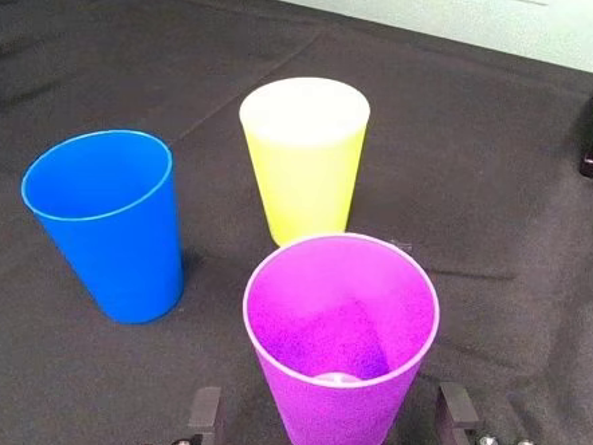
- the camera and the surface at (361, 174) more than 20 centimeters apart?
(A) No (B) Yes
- (B) Yes
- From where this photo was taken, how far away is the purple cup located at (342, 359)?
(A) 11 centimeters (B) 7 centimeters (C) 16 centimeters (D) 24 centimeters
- (D) 24 centimeters
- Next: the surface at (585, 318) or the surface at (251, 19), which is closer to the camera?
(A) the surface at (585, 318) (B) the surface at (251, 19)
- (A) the surface at (585, 318)
